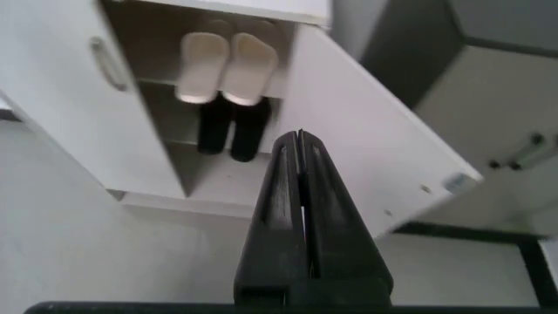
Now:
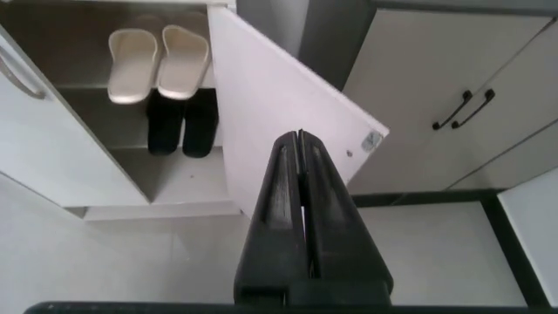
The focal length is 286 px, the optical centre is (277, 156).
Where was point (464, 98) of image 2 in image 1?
[534, 142]
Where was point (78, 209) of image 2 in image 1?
[117, 192]
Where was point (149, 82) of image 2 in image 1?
[215, 85]
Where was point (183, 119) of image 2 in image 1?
[232, 123]
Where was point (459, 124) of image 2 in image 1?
[521, 167]
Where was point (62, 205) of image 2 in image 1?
[106, 187]
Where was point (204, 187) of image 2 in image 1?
[239, 189]
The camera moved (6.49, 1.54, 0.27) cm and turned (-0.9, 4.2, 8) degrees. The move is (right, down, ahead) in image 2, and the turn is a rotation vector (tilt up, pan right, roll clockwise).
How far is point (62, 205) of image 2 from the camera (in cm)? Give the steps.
Same point in image 1: (106, 187)
Lens distortion: small
Without the rotation = (106, 187) rotated by (0.9, -4.2, -8) degrees = (83, 210)
Shift in x = 83 − 62 = 21 px
Pixels from centre = 83 − 277 = -194 px
Depth = (focal length × move right − pixels from centre × move ahead) ÷ shift = (286 × 6.49 − (-194) × 0.27) ÷ 21 = (1856.14 − (-52.38)) ÷ 21 = 1908.52 ÷ 21 = 90.9 cm
